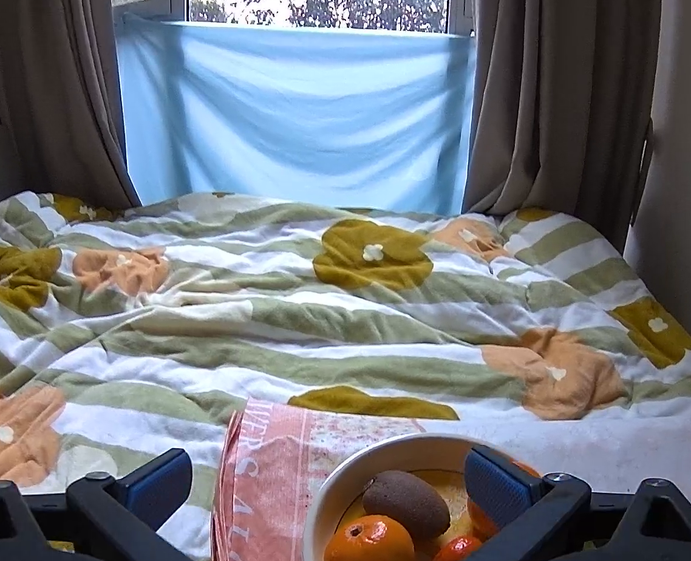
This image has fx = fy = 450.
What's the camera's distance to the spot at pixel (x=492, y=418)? That's 64.4 centimeters.
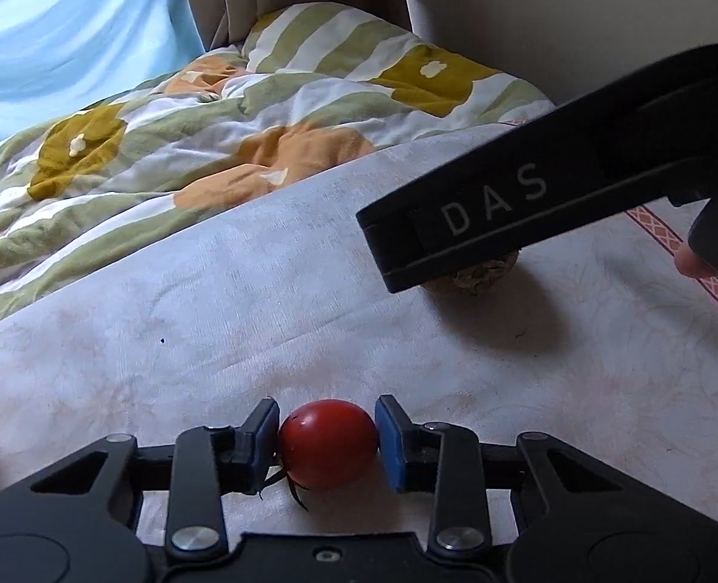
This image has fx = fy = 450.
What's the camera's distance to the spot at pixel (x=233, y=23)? That's 98.4 centimeters.
